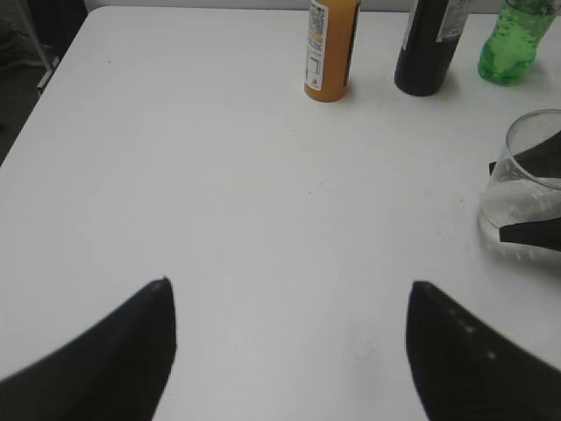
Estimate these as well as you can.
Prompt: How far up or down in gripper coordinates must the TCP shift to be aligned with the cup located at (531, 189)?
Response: down 1.2 inches

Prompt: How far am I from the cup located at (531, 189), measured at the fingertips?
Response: approx. 10.4 inches

